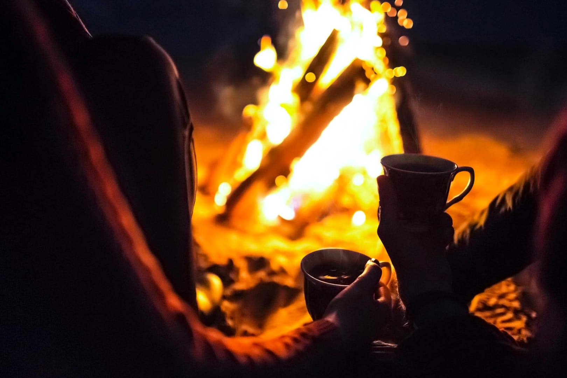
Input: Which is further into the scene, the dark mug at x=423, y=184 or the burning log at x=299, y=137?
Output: burning log
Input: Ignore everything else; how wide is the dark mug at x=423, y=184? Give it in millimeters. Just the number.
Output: 109
